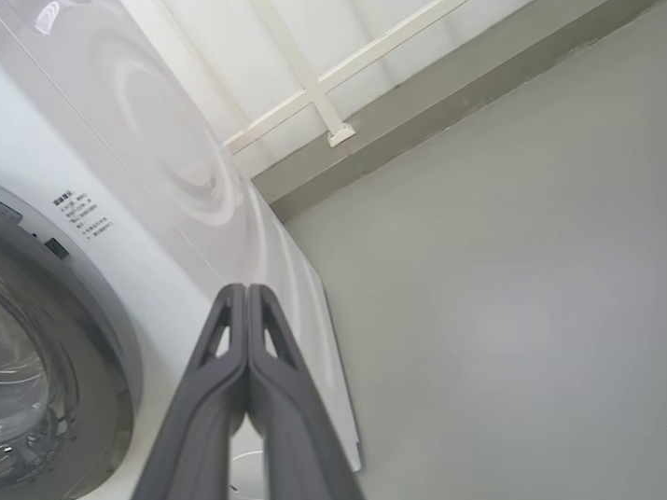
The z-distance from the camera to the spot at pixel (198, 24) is 102 centimetres.
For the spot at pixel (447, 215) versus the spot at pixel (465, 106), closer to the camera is the spot at pixel (447, 215).
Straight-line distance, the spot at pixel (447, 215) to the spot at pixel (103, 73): 63 centimetres.
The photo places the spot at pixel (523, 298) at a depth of 68 centimetres.
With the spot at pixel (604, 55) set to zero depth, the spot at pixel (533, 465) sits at -44 centimetres.
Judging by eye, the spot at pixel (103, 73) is 42 centimetres from the camera.
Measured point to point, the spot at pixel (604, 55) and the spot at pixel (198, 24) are 85 centimetres apart.
